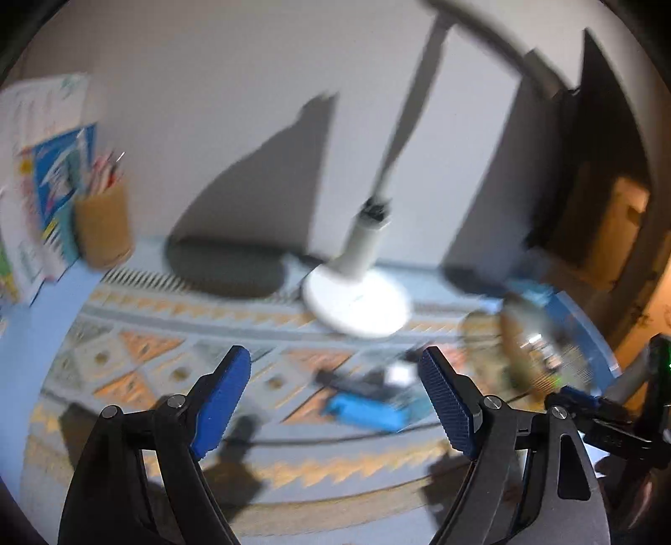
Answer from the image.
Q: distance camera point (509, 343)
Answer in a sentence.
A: The z-distance from the camera to point (509, 343) is 11.9 inches.
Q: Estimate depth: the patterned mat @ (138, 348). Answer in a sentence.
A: In camera coordinates, the patterned mat @ (138, 348) has a depth of 8.4 inches.
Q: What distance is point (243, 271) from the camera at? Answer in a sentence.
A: The camera sees point (243, 271) at a depth of 14.3 inches.
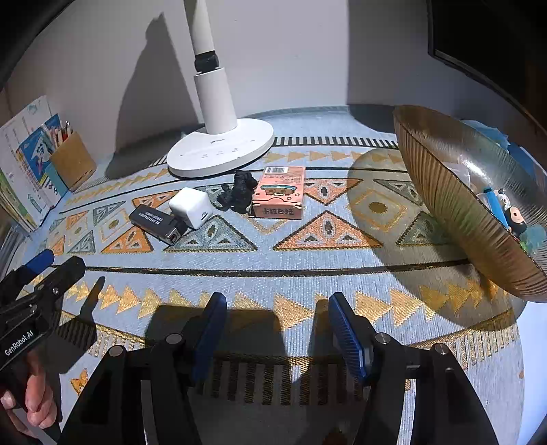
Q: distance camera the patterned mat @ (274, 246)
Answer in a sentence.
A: The z-distance from the camera to the patterned mat @ (274, 246) is 6.4 inches.
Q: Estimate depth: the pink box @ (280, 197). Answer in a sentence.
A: In camera coordinates, the pink box @ (280, 197) has a depth of 6.5 inches.
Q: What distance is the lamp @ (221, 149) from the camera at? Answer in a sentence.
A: The camera sees the lamp @ (221, 149) at a depth of 9.5 inches.
